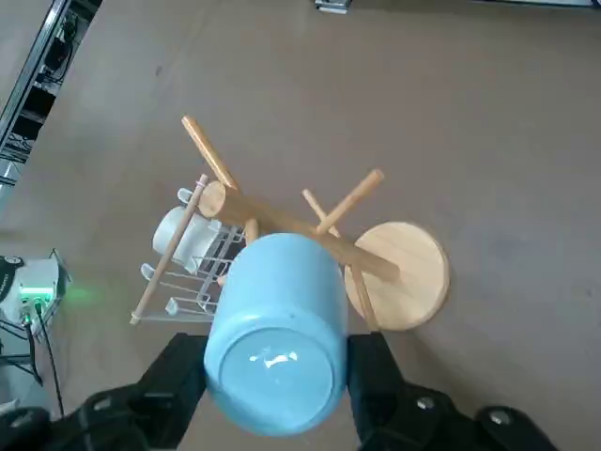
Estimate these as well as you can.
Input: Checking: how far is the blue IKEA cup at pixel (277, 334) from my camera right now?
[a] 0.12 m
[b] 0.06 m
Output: [a]
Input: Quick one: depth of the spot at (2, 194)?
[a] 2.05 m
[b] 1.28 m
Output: [a]
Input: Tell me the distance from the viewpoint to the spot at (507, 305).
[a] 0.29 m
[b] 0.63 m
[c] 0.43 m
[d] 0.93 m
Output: [c]
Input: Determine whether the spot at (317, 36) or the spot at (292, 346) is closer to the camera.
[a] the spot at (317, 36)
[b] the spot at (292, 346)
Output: [b]
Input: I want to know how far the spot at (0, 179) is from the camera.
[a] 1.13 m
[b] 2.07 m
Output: [b]
